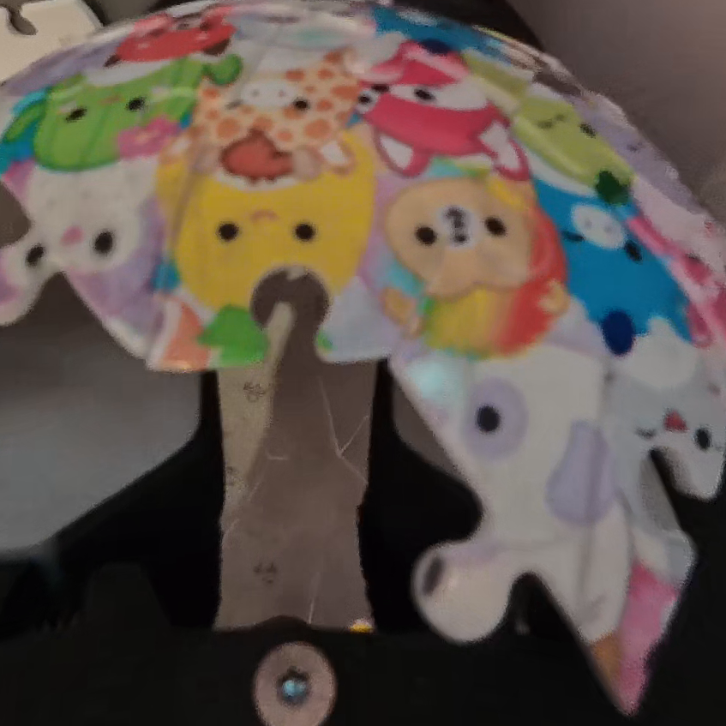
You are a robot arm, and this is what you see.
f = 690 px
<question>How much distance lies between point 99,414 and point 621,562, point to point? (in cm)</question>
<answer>That's roughly 5.1 cm.</answer>
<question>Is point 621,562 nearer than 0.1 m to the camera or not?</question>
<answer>yep</answer>
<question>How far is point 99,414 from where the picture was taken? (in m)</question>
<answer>It's roughly 0.075 m from the lens.</answer>
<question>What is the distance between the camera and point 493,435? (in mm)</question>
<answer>Approximately 52 mm.</answer>
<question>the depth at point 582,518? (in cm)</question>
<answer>It's roughly 5.4 cm from the lens.</answer>
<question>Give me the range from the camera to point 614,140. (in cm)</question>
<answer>Approximately 6.7 cm.</answer>
